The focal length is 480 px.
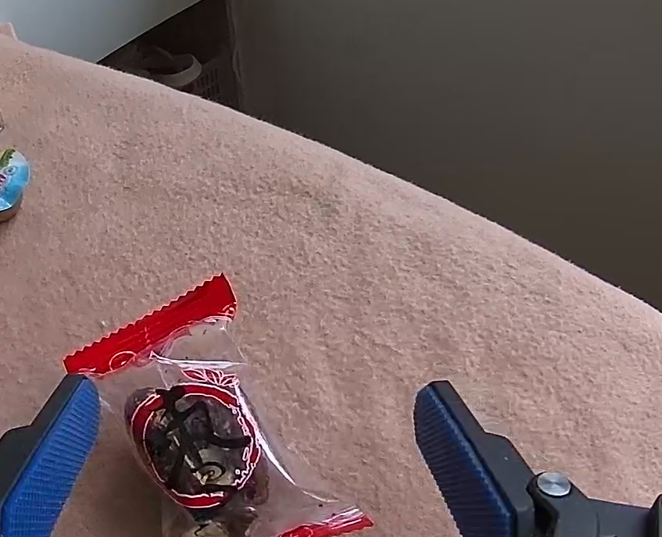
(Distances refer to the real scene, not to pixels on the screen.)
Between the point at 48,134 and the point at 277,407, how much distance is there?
187 millimetres

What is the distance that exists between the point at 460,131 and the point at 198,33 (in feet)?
1.49

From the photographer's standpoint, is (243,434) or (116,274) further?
(116,274)

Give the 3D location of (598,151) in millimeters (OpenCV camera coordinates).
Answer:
(349, -145, 539)

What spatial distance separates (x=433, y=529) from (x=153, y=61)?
2.518 feet

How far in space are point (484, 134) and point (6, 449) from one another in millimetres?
655

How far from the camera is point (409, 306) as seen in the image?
16.6 cm

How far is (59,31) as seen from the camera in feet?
1.44

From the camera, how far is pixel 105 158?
205mm

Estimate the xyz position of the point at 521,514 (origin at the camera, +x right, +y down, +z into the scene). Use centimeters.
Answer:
(3.4, 4.1, 7.0)

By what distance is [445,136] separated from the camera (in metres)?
0.67

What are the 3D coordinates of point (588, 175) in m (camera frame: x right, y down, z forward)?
(0.348, -0.119, 0.569)

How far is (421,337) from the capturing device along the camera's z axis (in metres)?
0.16

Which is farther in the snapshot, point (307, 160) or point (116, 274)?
point (307, 160)

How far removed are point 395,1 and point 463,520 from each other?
2.004 ft

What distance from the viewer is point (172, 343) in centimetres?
13.0

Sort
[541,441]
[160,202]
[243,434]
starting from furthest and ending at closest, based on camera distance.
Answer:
1. [160,202]
2. [541,441]
3. [243,434]

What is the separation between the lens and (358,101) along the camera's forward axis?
0.71 metres

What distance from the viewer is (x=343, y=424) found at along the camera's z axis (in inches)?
5.54

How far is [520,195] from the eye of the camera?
658 millimetres

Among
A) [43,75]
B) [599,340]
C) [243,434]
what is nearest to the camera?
[243,434]

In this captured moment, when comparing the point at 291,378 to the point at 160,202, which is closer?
the point at 291,378

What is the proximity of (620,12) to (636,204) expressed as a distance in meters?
0.26
